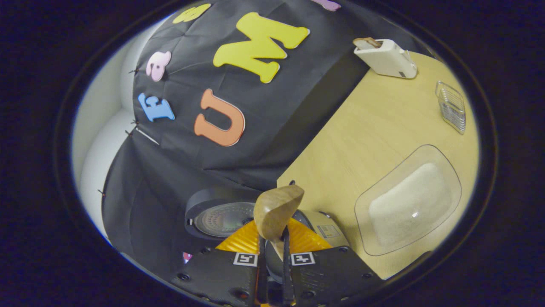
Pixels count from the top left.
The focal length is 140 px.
Q: the depth at the spoon @ (276,211)?
(A) 4 centimetres
(B) 43 centimetres
(C) 9 centimetres
(D) 20 centimetres
A: C
Q: Compute the depth of the surface at (275,134) in camera coordinates.
(A) 71 centimetres
(B) 111 centimetres
(C) 45 centimetres
(D) 174 centimetres
A: A
Q: Which object has the greater depth, the surface at (256,82) or the surface at (314,68)?
(A) the surface at (256,82)
(B) the surface at (314,68)
A: A
Q: distance from camera to the surface at (333,66)?
(A) 24 centimetres
(B) 39 centimetres
A: B
Q: Quick one: depth of the surface at (313,140)?
(A) 16 centimetres
(B) 70 centimetres
(C) 33 centimetres
A: B
Q: How far away does the surface at (364,116) sit from the point where this was shot?
(A) 19 centimetres
(B) 88 centimetres
(C) 189 centimetres
(D) 41 centimetres
A: D
Q: So is the surface at (191,146) further from the camera than 170 centimetres, would you say?
(A) Yes
(B) No
A: B
